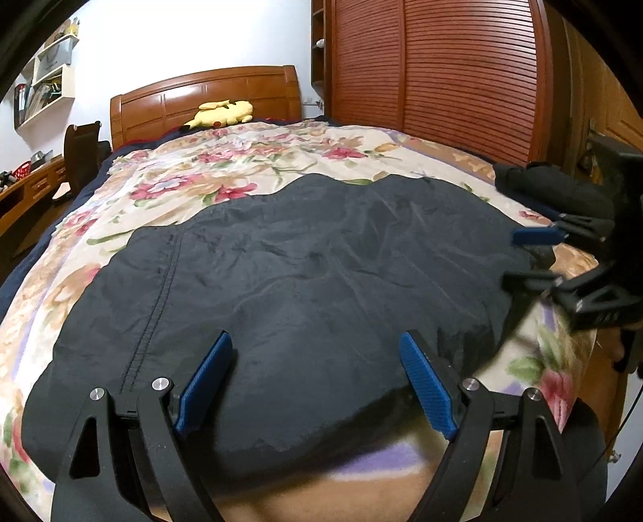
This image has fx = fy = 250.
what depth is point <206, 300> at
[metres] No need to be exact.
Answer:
~0.16 metres
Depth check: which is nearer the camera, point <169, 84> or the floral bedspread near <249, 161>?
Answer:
The floral bedspread near <249, 161>
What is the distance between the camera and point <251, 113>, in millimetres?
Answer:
~1360 millimetres
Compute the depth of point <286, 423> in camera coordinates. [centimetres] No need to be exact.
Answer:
~10 centimetres
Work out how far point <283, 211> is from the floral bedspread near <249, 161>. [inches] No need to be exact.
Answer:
~20 inches
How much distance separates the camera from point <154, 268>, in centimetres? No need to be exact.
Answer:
~19 centimetres
